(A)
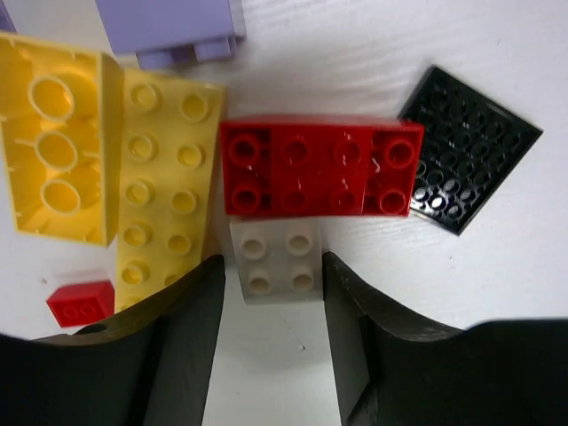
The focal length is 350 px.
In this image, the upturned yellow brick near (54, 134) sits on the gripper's left.
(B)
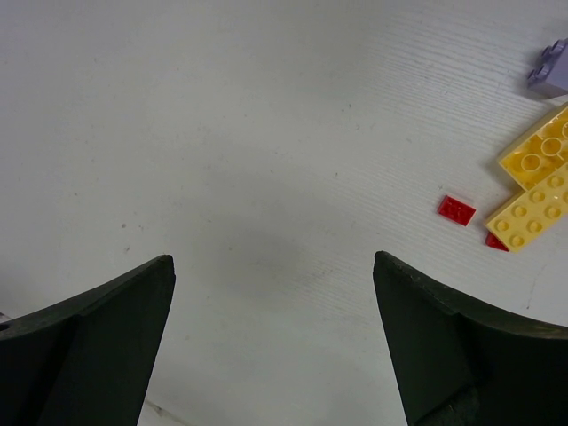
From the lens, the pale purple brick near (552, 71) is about 226 mm away.
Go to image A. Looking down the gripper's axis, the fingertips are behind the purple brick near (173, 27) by 9 mm.
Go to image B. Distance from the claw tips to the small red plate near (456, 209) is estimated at 197 mm.
